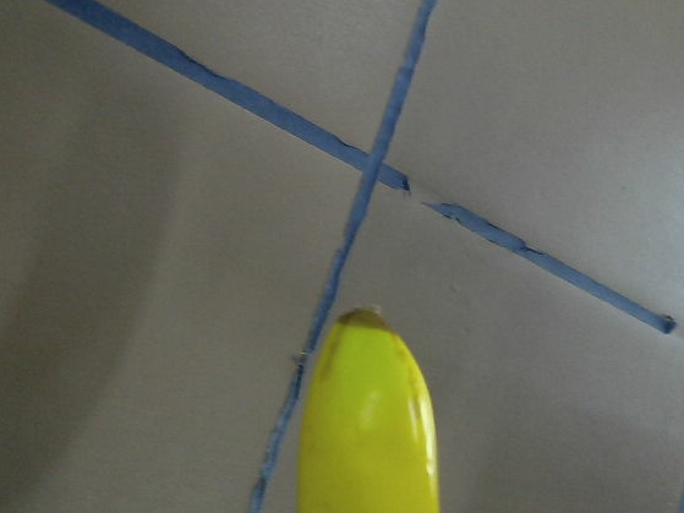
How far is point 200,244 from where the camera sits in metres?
0.254

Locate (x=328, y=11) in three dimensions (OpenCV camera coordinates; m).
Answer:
(-0.006, -0.117, 0.271)

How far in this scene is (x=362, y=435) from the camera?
0.438ft

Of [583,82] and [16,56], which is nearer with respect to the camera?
[16,56]

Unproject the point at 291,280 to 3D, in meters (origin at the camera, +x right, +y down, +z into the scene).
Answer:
(-0.024, 0.012, 0.272)

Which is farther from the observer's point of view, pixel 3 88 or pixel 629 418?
pixel 629 418

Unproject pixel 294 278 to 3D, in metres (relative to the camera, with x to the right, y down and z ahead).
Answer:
(-0.023, 0.011, 0.273)

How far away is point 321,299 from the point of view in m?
0.279

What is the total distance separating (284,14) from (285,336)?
151mm

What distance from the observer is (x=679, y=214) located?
1.238 ft

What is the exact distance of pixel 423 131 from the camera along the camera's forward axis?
296 millimetres

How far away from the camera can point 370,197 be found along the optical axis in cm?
28.6

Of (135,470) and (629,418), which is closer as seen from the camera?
(135,470)

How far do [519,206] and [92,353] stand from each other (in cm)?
23.3

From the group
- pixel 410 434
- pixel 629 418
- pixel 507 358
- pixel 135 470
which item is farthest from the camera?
pixel 629 418

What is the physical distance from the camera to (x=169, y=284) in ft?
0.819

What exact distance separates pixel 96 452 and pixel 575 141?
302 millimetres

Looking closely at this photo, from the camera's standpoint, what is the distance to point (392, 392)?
138mm

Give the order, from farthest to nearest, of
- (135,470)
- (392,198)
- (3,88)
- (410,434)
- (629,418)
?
(629,418)
(392,198)
(135,470)
(3,88)
(410,434)

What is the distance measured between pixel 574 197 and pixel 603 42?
9.5 centimetres

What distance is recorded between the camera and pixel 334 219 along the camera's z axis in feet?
0.915

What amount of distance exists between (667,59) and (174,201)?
0.320m

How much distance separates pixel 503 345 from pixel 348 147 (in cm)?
14.4
